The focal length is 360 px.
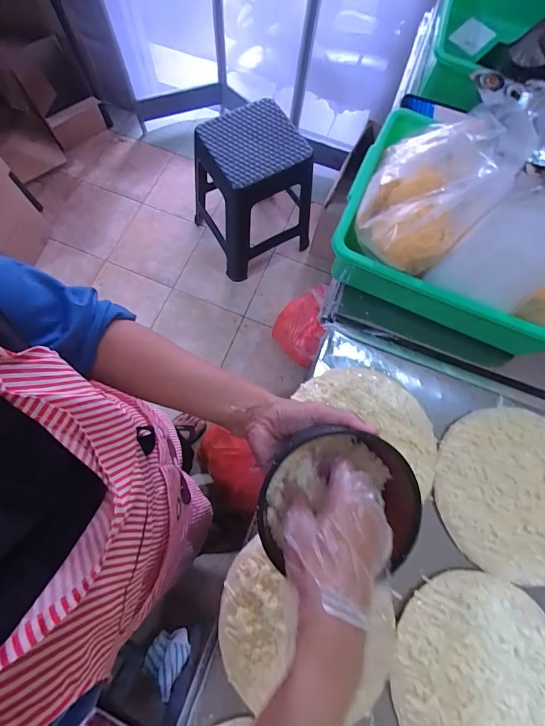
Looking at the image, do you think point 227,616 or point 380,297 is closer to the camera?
point 227,616

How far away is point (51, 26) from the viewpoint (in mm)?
1260

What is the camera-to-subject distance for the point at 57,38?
1.326 m

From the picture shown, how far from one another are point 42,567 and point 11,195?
1.306m

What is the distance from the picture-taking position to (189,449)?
1.228m

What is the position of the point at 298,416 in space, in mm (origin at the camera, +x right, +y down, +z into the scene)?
(24, 47, 386)

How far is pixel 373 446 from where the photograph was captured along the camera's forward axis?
0.381 metres

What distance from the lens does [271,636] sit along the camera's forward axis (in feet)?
1.489

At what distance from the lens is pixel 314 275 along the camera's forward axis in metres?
1.413

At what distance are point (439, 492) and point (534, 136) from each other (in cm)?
52.8

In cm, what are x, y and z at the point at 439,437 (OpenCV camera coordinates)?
(22.3, 9.0, 53.1)

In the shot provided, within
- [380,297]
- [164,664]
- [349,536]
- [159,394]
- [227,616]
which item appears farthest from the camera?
[164,664]

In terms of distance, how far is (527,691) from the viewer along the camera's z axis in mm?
469

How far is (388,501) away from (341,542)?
4.66 inches

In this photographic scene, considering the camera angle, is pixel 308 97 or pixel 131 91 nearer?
pixel 131 91

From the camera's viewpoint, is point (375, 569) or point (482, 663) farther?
point (482, 663)

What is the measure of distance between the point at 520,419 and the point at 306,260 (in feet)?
3.526

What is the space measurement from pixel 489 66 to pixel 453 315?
0.456m

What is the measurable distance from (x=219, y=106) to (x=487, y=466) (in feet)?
5.638

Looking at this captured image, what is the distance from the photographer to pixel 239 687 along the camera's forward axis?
1.450 ft

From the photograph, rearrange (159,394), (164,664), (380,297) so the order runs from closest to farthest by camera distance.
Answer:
(159,394)
(380,297)
(164,664)

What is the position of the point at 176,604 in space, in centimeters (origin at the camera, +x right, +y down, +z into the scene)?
(-28.2, 66.1, 112.5)

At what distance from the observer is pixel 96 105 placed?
4.373 feet
